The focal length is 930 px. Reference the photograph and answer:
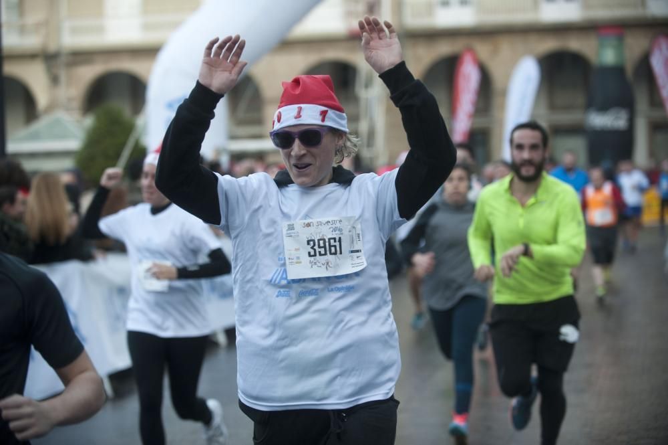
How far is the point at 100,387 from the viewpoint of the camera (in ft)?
8.83

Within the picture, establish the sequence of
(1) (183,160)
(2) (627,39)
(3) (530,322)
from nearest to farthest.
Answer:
(1) (183,160) < (3) (530,322) < (2) (627,39)

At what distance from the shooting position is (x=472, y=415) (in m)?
7.09

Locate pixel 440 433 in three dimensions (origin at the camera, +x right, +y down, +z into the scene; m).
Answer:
(0.75, 1.48, 6.53)

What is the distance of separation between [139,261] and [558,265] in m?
2.57

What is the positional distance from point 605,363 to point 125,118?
21.3 m

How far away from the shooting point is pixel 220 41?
315 cm

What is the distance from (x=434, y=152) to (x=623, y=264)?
15879mm

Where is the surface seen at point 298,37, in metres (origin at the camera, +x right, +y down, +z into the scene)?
(-1.29, -6.63, 33.31)

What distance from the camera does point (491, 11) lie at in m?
33.6

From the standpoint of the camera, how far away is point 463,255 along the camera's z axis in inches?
278

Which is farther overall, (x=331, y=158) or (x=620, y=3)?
(x=620, y=3)

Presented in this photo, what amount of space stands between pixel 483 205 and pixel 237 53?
9.67ft

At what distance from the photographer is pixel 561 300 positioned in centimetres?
551

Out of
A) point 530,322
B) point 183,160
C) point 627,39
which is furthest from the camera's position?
point 627,39

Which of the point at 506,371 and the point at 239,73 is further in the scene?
the point at 506,371

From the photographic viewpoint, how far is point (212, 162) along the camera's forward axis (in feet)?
34.4

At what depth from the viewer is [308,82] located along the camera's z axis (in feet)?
11.0

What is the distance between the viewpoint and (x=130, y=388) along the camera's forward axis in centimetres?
894

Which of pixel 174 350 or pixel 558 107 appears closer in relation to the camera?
pixel 174 350

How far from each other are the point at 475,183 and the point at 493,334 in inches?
111

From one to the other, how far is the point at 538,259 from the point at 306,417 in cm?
230

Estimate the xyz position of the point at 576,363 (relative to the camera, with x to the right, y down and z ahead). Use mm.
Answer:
(2306, 1332, 8797)
